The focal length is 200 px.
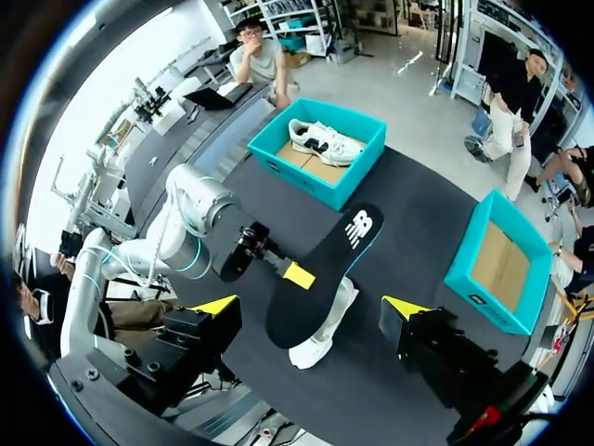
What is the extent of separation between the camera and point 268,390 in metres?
0.458

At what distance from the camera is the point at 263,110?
3.790ft

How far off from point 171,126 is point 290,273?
1828 mm

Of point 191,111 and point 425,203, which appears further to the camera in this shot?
point 191,111

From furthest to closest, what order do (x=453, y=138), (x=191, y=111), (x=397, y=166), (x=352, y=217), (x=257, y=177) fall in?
(x=453, y=138), (x=191, y=111), (x=257, y=177), (x=397, y=166), (x=352, y=217)

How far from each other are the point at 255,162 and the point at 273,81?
1.079m

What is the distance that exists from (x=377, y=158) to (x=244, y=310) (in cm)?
68.8

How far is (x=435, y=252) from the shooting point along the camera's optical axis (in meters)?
0.496

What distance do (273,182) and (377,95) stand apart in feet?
6.796

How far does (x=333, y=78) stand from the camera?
7.034ft

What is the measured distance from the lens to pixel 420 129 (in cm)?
158.2

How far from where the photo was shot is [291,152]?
2.381 ft

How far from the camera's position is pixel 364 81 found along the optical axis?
6.572 feet

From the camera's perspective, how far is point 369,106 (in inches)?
71.47

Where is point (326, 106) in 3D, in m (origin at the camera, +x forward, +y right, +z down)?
(0.615, 0.054, -0.449)

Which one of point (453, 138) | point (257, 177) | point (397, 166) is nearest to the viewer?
point (397, 166)

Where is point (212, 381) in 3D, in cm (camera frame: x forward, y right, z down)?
(85.8, -65.3, 100.1)

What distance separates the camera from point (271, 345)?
1.682ft

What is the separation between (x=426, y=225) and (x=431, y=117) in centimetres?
190.0

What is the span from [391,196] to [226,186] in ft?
2.104

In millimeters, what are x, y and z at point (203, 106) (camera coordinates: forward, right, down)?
(1073, -801, -907)

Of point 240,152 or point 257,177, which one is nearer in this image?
point 257,177

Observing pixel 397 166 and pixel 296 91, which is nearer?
pixel 397 166
